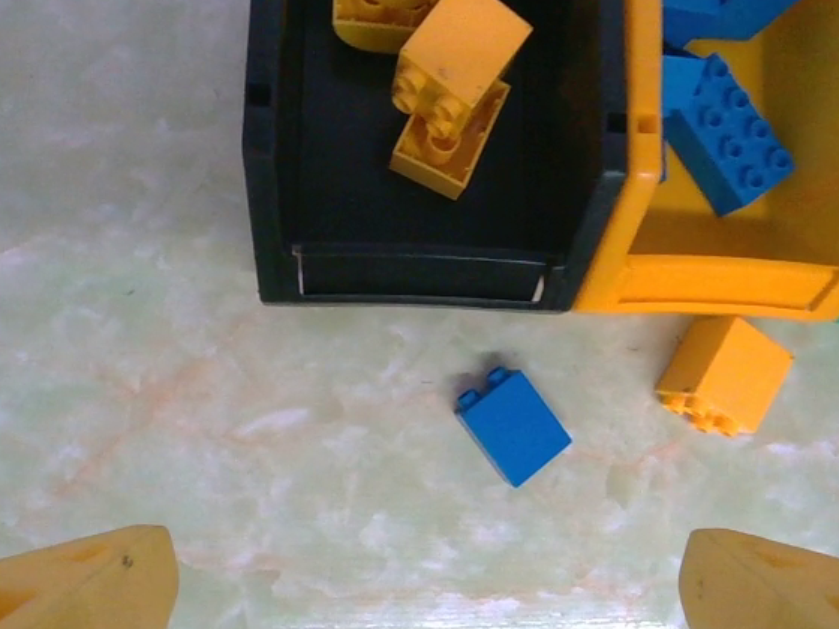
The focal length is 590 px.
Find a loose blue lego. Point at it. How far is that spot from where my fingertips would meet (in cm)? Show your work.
Where the fingertips would meet: at (427, 520), depth ≈ 9.5 cm
Loose blue lego: at (511, 429), depth ≈ 24.3 cm
Forward = object depth - fingertip depth = 24.3 - 9.5 = 14.8 cm
Right of the fingertips ≈ 3.6 cm
Down from the fingertips ≈ 0.8 cm
Total distance = sqrt(forward^2 + right^2 + down^2) = sqrt(14.8^2 + 3.6^2 + 0.8^2) = 15.3 cm
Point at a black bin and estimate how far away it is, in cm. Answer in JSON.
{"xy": [339, 187], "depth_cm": 24.9}
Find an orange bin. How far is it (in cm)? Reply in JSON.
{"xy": [721, 285], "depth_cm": 23.4}
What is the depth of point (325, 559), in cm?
24.3
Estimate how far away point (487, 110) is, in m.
0.239
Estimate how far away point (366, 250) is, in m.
0.208
